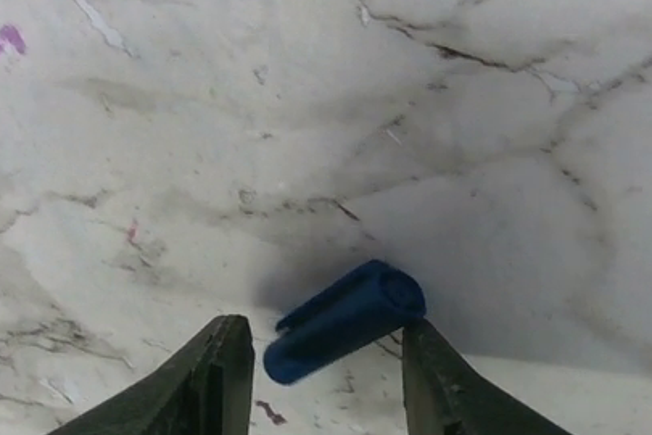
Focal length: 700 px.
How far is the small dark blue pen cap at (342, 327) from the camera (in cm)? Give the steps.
Physical size ≈ 1.4 cm
Edges: (324, 290), (353, 350)
Size in the image = √((353 − 324)² + (350 − 290)²) = 67 px
Distance = focal length × physical size / size in the image = 700 × 1.4 / 67 = 14.6 cm
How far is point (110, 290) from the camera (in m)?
0.171
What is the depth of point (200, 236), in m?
0.151
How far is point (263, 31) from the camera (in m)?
0.118
